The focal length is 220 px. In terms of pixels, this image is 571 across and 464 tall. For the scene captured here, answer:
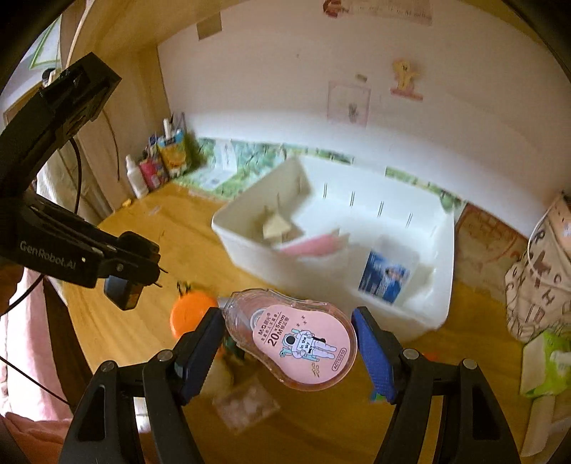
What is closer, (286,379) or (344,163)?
(286,379)

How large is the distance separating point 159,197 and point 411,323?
0.614 m

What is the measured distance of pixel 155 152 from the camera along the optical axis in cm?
48.4

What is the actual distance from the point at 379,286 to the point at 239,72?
46.8 centimetres

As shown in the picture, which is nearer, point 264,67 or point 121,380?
point 121,380

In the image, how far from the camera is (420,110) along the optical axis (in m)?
0.230

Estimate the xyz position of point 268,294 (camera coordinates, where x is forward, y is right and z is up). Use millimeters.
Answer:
(114, -11, -22)

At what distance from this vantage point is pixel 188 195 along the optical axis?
0.497m

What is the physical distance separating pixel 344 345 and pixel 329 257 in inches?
9.71

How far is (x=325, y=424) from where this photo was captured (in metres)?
0.185

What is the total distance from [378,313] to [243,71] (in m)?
0.481

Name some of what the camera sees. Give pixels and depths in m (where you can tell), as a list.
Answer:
- pink correction tape dispenser [300, 343]: 0.099 m
- small clear box [246, 403]

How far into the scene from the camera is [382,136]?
0.975ft

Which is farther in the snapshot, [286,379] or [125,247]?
[125,247]

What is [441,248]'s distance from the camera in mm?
270

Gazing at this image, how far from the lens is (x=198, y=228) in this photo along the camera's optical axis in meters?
0.408

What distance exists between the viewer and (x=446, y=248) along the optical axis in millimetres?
248

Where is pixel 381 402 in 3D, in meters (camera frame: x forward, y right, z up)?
(0.194, 0.106, -0.172)
